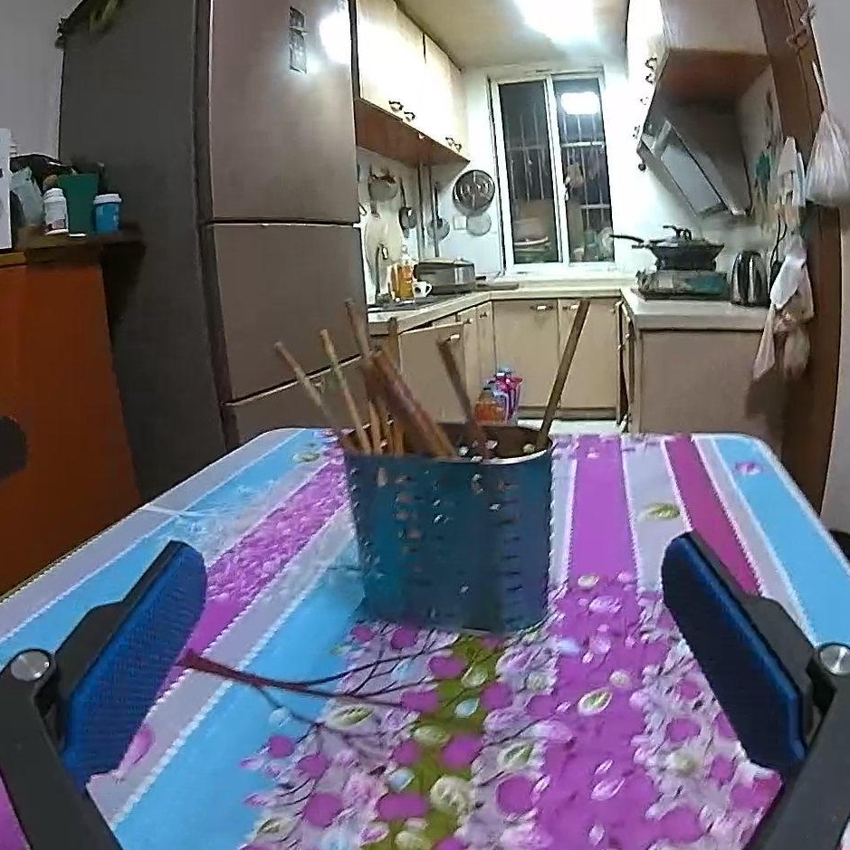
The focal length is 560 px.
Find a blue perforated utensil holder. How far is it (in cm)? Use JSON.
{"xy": [449, 535], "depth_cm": 36.2}
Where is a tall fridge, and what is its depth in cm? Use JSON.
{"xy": [207, 98], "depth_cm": 89.3}
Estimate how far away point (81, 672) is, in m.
0.065
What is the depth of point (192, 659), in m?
0.355
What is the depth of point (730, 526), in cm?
48.1
